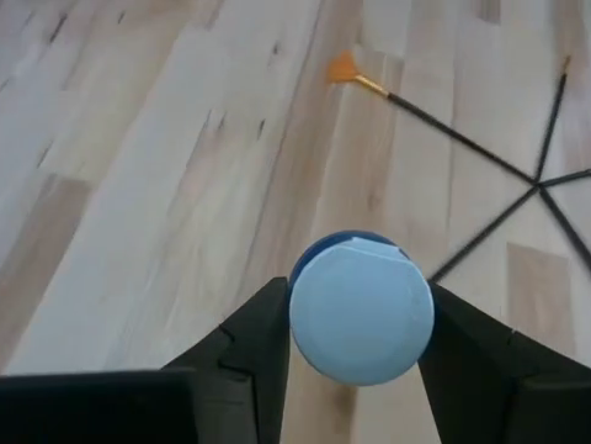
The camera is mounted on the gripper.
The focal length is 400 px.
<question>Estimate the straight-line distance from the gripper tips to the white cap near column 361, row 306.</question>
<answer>approx. 1.3 inches</answer>
